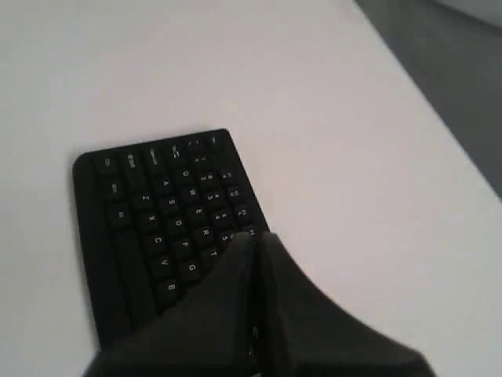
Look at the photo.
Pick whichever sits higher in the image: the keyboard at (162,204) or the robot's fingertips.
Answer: the keyboard at (162,204)
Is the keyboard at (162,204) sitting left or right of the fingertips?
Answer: left
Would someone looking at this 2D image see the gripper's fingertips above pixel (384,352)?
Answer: yes
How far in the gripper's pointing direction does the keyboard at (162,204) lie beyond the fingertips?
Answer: 0.186 m
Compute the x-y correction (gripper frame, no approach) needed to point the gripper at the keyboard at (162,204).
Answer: 0.071 m left, then 0.061 m down
